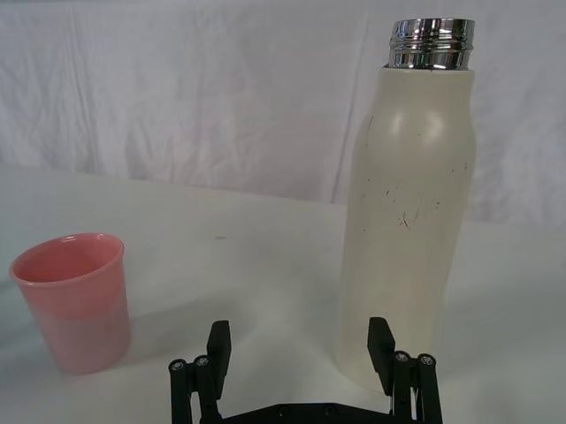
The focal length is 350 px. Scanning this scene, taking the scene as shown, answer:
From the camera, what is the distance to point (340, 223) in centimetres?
48.0

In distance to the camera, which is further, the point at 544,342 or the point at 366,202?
the point at 544,342

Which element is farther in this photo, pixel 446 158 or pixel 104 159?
pixel 104 159

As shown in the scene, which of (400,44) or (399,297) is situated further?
(399,297)

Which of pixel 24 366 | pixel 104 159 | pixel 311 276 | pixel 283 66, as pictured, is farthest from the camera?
pixel 104 159

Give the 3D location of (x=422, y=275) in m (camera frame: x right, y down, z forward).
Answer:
(0.077, 0.033, 0.197)

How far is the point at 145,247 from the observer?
0.410 metres

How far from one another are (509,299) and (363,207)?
23.5 cm

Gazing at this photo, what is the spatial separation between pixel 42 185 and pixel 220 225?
37.2 cm

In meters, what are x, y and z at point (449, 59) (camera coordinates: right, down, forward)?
(0.077, -0.074, 0.162)

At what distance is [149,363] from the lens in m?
0.254

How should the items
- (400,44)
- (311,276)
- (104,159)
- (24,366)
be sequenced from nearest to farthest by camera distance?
1. (400,44)
2. (24,366)
3. (311,276)
4. (104,159)

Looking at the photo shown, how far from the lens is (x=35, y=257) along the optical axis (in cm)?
23.8

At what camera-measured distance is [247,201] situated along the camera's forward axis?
54.8cm

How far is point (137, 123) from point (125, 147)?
62 millimetres

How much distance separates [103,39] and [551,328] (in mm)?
766

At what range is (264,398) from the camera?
0.750 ft

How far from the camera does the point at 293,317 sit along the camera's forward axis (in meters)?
0.302

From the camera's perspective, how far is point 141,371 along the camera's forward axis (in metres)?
0.247

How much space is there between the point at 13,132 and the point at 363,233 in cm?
87.5

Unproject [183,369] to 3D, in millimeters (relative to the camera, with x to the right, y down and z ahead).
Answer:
(-43, 63, 144)

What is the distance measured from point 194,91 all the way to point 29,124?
0.413m

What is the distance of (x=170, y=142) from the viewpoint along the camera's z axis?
25.78 inches
